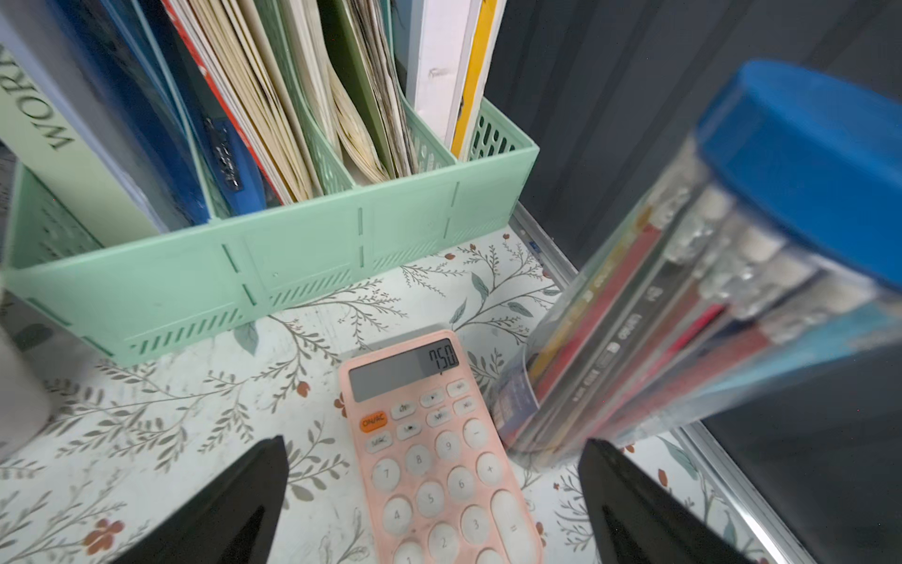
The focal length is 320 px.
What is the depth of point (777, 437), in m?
0.220
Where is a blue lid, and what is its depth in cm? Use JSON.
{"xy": [799, 160], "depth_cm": 6.3}
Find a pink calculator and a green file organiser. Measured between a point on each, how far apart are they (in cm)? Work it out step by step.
Pink calculator: at (429, 440), depth ≈ 20.3 cm
Green file organiser: at (273, 273), depth ≈ 21.6 cm
Gap across the image ≈ 14.6 cm
Depth gap = 21.6 - 20.3 = 1.3 cm
Straight-line distance = √(gap across the image² + depth gap²) = √(14.6² + 1.3²) = 14.7 cm
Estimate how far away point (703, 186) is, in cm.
7.8
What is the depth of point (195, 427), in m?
0.196
